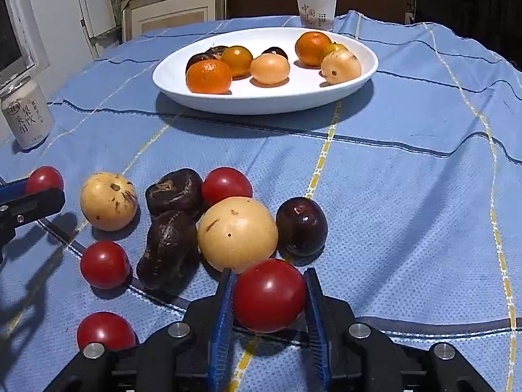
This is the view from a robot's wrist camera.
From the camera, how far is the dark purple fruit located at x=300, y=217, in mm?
Around 147 mm.
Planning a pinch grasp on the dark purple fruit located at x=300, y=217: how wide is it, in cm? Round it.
Something like 3 cm.
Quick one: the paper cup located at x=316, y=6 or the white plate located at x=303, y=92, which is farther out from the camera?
I think the paper cup.
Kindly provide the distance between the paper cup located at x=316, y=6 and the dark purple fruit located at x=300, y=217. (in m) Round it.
Approximately 0.41 m.
